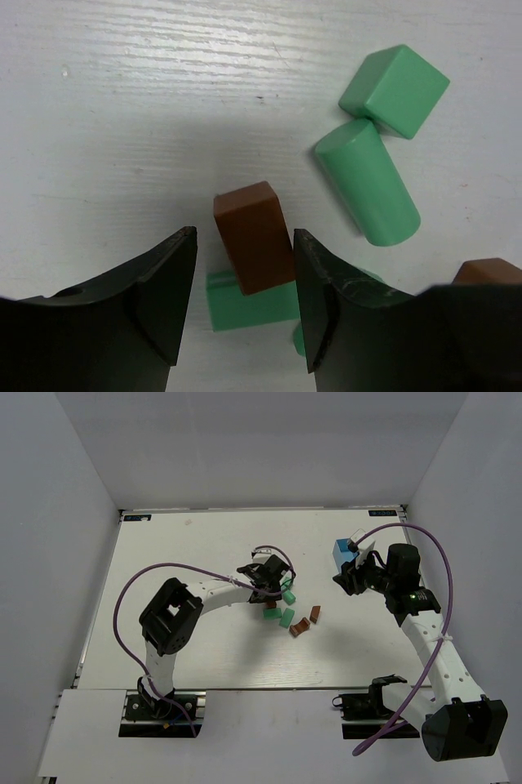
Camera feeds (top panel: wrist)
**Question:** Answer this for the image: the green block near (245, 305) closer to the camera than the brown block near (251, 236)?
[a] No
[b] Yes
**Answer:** a

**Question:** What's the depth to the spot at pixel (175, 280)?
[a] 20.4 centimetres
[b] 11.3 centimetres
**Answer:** b

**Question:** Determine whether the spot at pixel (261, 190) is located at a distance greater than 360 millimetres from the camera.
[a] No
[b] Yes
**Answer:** a

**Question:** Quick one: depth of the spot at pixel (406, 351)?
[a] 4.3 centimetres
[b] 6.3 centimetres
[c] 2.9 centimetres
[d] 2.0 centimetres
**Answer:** a

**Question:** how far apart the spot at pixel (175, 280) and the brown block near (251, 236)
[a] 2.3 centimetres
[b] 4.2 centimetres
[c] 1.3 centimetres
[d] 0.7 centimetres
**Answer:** b

